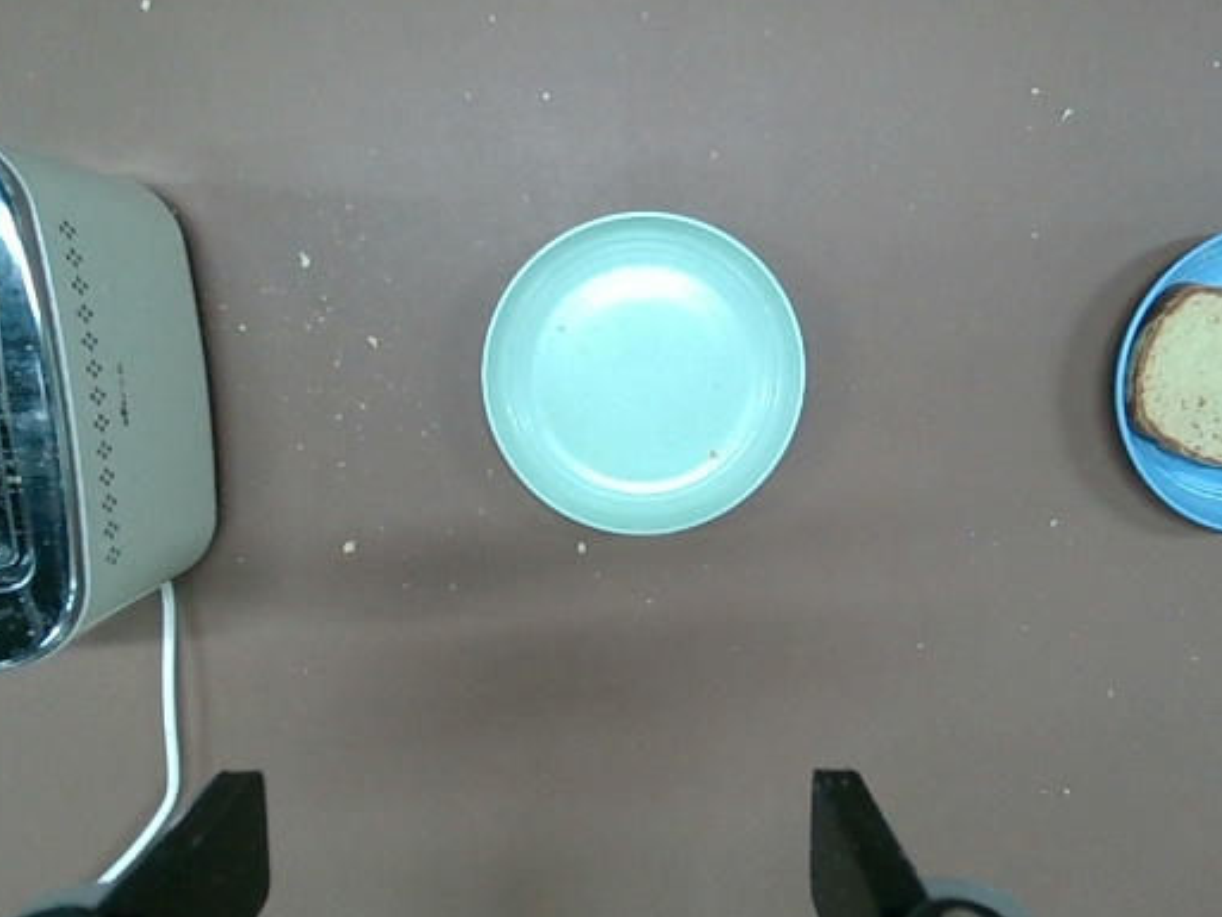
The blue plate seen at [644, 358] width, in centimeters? 19.7 centimeters
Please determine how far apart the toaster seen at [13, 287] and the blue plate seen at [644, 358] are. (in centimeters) 33.8 centimeters
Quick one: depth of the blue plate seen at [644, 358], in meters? 0.582 meters
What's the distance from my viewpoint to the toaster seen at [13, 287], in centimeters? 39.8 centimeters
